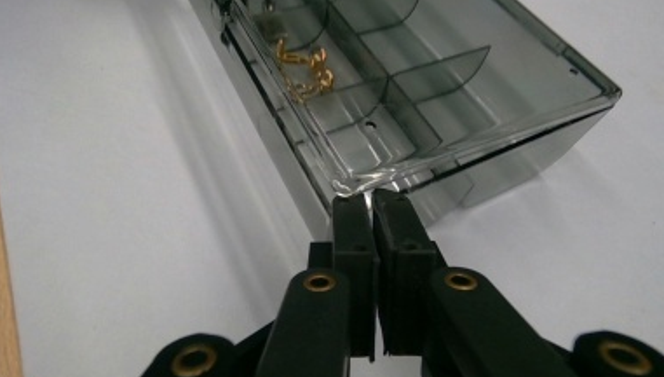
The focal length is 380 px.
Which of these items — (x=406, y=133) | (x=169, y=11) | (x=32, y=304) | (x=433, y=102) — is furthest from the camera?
(x=169, y=11)

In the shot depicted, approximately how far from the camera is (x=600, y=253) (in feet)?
0.52

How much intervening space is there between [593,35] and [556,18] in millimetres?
25

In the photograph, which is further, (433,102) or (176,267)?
(433,102)

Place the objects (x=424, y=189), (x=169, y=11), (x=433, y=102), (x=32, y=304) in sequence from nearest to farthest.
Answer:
(x=424, y=189) → (x=32, y=304) → (x=433, y=102) → (x=169, y=11)

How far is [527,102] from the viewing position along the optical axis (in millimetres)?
174

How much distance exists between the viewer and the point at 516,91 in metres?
0.18

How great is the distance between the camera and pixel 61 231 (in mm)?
141

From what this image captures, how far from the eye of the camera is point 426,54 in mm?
212

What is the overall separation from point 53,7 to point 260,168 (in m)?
0.15

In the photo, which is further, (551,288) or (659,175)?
(659,175)

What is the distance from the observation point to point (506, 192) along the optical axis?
0.557ft

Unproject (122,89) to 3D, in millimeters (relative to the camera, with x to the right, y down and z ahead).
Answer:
(-99, -47, 181)

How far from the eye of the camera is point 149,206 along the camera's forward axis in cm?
15.0

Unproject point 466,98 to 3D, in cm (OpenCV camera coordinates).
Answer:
(6.9, -4.6, 19.5)

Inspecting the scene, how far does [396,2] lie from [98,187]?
0.17 m

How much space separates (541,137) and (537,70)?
0.170 feet

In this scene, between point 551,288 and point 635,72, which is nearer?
point 551,288

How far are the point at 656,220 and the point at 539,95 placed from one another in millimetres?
79

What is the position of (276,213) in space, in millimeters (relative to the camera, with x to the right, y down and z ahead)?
(-22, 10, 153)

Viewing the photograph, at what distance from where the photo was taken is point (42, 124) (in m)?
0.17

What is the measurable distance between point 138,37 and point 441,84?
0.16m

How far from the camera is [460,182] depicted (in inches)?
5.01
